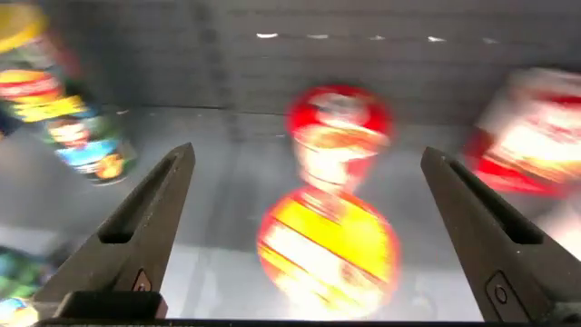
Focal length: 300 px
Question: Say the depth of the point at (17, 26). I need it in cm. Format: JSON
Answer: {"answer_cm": 27.0}

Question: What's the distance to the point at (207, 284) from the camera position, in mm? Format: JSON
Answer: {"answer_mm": 329}

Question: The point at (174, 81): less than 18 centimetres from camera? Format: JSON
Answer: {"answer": false}

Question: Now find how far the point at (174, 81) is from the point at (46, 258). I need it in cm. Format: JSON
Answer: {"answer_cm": 27.2}

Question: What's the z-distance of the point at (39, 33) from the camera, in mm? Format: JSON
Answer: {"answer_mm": 279}

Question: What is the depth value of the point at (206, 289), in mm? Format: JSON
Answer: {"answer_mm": 325}

